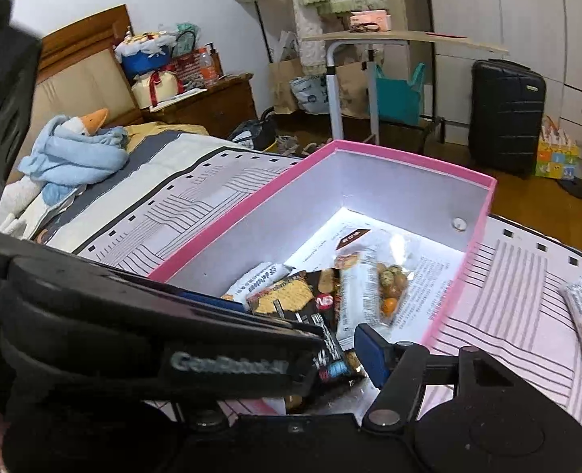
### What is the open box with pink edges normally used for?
It is used for storing and carrying small items.

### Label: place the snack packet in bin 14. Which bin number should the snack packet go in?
The snack packet should go in bin 14.

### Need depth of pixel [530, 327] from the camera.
8.9 inches

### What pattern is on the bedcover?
Striped

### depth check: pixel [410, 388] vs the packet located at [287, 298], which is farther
the packet located at [287, 298]

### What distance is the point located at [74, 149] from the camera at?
26.7 inches

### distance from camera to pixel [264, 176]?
21.0 inches

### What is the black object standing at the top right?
A black suitcase

